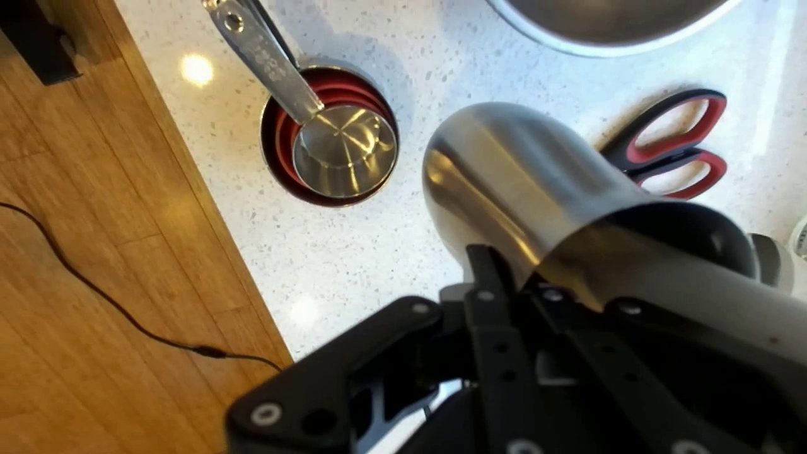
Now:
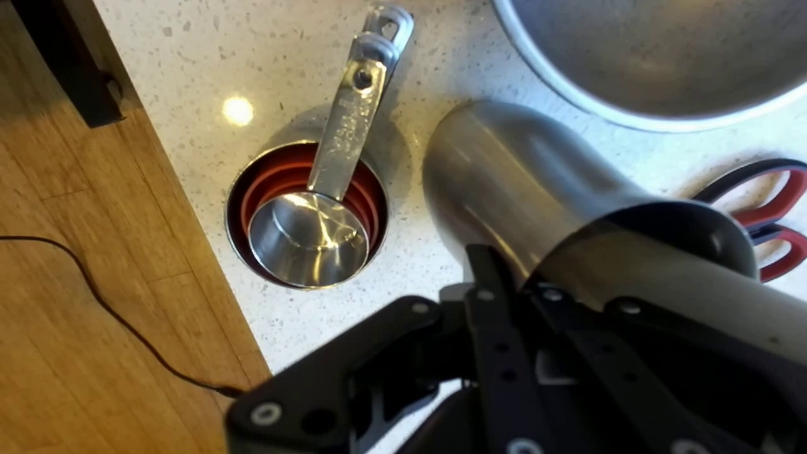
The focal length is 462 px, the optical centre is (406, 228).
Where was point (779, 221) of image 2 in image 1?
[699, 144]
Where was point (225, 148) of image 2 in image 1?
[213, 82]
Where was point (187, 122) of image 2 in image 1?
[177, 57]
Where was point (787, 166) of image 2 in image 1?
[706, 95]
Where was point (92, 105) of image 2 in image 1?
[45, 61]
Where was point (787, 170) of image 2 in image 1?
[706, 99]
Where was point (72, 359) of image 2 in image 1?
[42, 325]
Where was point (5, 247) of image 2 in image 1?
out of view
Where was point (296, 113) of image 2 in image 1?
hidden
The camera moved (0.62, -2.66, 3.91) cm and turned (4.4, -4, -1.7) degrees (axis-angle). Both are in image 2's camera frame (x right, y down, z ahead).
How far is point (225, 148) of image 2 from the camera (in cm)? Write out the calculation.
Match in image 1: (213, 82)
Lens distortion: small
With the camera's turn undone = (213, 82) rotated by (-4.4, 4, 1.7) degrees = (257, 118)
Parallax in x = 257 - 225 = 32 px
Pixels from centre = 257 - 406 = -149 px
Depth = (focal length × move right - pixels from centre × move ahead) / parallax = (462 × 0.62 - (-149) × 3.91) / 32 = (286.44 - (-582.59)) / 32 = 869.03 / 32 = 27.2 cm
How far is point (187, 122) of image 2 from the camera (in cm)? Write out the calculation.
Match in image 1: (177, 57)
Lens distortion: small
With the camera's turn undone = (177, 57) rotated by (-4.4, 4, 1.7) degrees = (225, 95)
Parallax in x = 225 - 187 = 38 px
Pixels from centre = 225 - 406 = -181 px
Depth = (focal length × move right - pixels from centre × move ahead) / parallax = (462 × 0.62 - (-181) × 3.91) / 38 = (286.44 - (-707.71)) / 38 = 994.15 / 38 = 26.2 cm
